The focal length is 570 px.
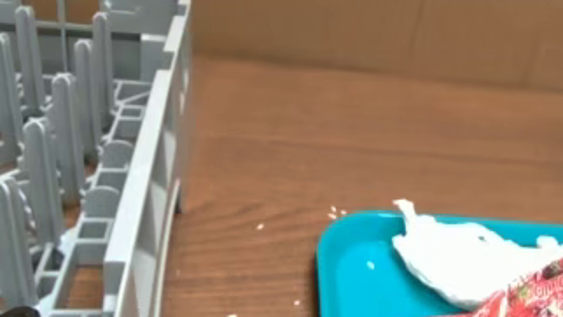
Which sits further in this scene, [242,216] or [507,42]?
[507,42]

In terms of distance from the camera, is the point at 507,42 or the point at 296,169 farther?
the point at 507,42

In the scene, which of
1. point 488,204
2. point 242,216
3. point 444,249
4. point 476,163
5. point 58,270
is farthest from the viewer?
point 476,163

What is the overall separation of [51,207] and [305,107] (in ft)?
0.902

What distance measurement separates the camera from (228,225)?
1.256 feet

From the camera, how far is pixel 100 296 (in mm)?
320

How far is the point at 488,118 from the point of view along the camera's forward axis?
55.4cm

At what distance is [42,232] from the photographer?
31.6 cm

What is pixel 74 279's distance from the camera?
31.5 centimetres

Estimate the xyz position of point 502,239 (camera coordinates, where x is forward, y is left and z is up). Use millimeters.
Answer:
(379, -151, -55)

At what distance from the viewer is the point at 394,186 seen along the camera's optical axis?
43.9 cm

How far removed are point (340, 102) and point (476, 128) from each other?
13.4 cm

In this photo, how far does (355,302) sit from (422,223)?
6.9 centimetres

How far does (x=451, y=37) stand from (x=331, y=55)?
0.133 m

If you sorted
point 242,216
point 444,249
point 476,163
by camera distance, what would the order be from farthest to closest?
point 476,163, point 242,216, point 444,249

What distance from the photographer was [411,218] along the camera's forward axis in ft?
1.183

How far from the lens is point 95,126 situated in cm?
41.1

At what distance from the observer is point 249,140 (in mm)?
475

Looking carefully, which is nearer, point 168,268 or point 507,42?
point 168,268

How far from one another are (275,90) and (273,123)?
6.6 cm

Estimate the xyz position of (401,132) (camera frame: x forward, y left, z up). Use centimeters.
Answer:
(51.1, -11.0, 2.4)

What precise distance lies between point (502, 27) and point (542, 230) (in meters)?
0.297

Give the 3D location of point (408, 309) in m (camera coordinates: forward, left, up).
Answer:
(0.328, -0.074, -0.087)
